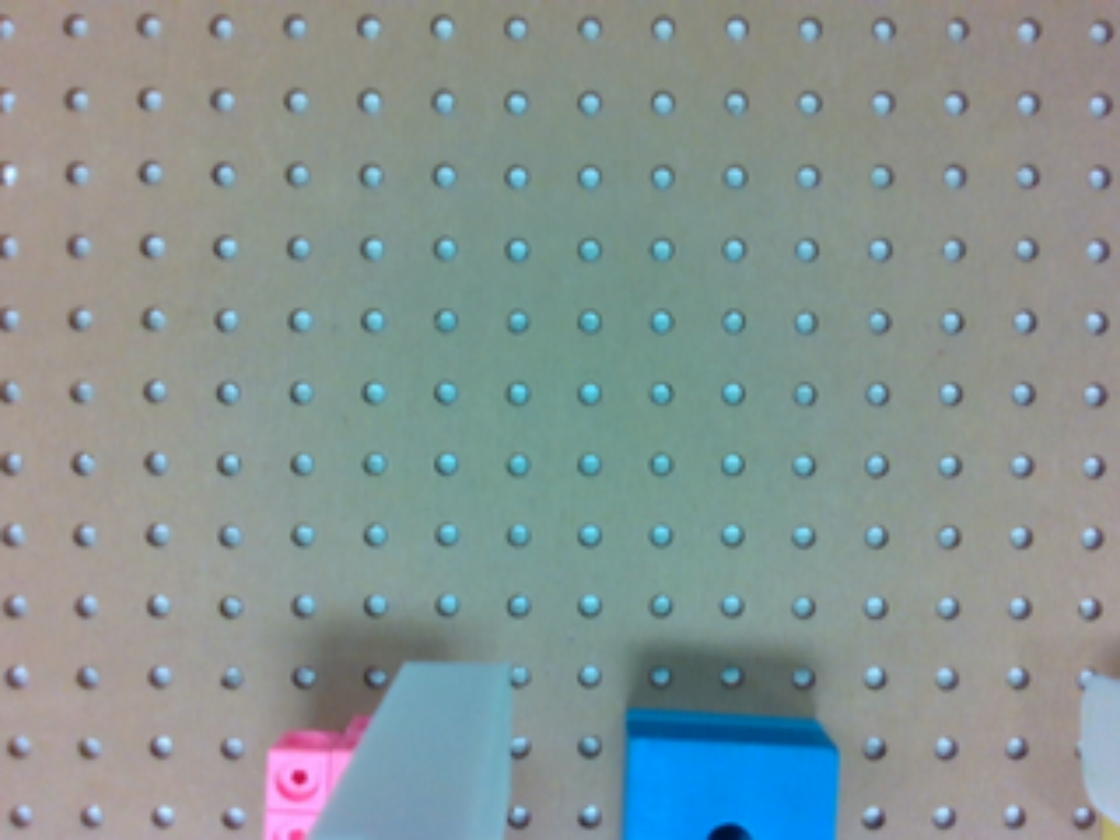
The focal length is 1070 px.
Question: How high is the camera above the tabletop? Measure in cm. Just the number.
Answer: 37.1

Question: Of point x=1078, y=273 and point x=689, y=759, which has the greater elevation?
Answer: point x=689, y=759

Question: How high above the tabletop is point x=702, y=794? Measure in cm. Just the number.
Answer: 3.1

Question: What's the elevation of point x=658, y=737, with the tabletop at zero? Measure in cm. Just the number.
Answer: 2.8

